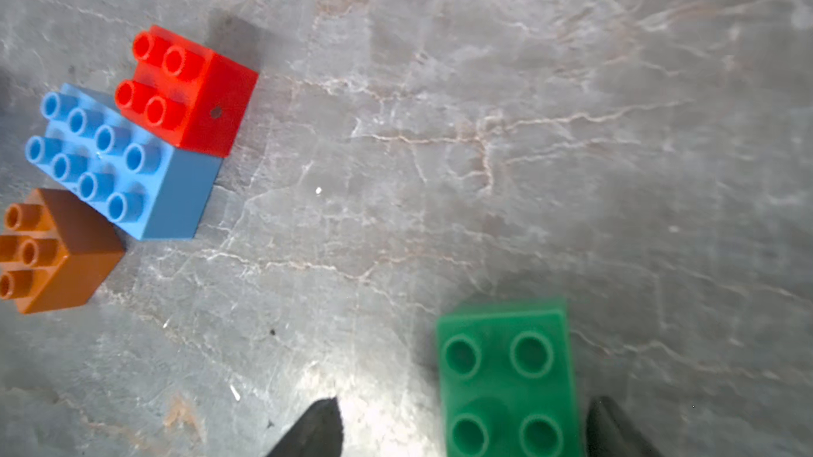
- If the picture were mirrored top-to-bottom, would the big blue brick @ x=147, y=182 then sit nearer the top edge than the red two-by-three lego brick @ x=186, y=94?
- Yes.
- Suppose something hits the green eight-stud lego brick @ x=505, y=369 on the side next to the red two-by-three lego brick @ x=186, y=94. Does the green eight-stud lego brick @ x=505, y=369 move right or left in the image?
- Right.
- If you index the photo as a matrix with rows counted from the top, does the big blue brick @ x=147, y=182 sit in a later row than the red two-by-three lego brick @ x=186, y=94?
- Yes.
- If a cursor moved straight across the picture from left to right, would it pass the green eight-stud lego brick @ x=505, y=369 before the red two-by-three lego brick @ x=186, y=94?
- No.
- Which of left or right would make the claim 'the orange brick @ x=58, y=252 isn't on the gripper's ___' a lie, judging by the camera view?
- Left.
